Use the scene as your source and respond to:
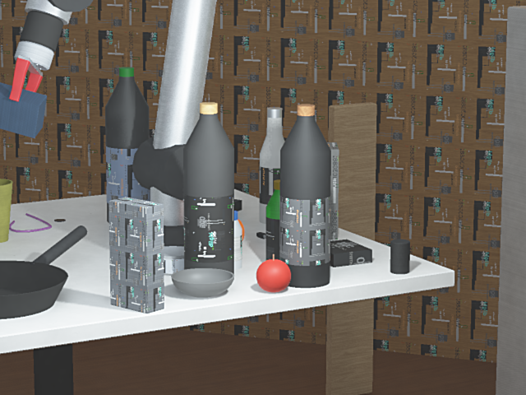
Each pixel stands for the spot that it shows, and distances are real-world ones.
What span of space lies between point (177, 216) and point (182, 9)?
1.283 feet

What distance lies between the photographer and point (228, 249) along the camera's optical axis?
2.949m

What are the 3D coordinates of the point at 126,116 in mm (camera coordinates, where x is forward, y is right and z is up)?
(3362, -271, 160)

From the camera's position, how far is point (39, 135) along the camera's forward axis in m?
5.908

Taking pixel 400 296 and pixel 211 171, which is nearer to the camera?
pixel 211 171

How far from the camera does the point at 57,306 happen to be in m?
2.810

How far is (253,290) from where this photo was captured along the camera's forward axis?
291.0 cm

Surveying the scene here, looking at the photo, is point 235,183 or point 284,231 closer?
point 284,231

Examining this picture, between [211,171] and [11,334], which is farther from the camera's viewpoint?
[211,171]

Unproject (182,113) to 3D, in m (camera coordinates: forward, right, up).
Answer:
(3.212, -0.153, 0.158)

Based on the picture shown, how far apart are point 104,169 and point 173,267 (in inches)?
113.20

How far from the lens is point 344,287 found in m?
2.942

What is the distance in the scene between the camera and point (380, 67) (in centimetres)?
543.7

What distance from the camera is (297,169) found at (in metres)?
2.887

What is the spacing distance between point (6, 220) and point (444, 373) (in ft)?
7.985

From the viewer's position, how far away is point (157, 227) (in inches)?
108.48

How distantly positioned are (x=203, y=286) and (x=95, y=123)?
305.6cm
